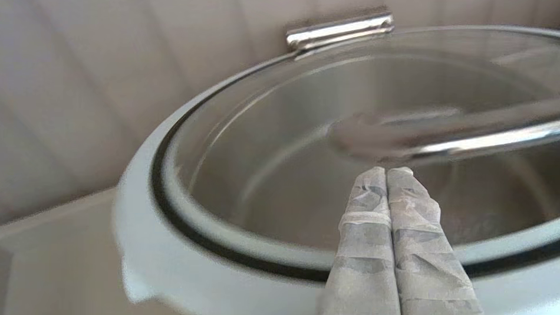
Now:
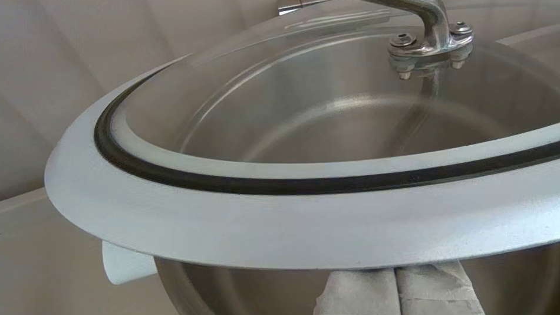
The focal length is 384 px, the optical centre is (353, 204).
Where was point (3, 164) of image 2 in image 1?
[18, 185]
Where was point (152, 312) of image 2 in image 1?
out of view
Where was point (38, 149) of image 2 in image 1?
[53, 170]
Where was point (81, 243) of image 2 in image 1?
[95, 261]
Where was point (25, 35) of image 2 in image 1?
[46, 62]
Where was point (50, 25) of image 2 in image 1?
[70, 53]
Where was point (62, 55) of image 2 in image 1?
[80, 80]
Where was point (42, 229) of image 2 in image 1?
[56, 248]
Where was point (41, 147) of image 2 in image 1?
[56, 167]
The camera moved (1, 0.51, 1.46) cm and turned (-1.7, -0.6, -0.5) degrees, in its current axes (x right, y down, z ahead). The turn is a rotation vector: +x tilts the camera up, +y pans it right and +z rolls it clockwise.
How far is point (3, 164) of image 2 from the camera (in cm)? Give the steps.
Same point in image 1: (18, 185)
Lens distortion: small
Corrected for the turn = (18, 185) rotated by (1.7, 0.6, 0.5) degrees = (25, 171)
Shift in x = 25 - 3 = 22 px
Pixels from centre = 25 - 353 = -328 px
Depth = (focal length · move right - pixels from centre · move ahead) / shift = (384 · 1 - (-328) · 1.46) / 22 = (384 - (-478.88)) / 22 = 862.88 / 22 = 39.2 cm
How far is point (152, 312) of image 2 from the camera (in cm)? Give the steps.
Same point in image 1: out of view, so can't triangulate
Depth ≈ 33.1 cm
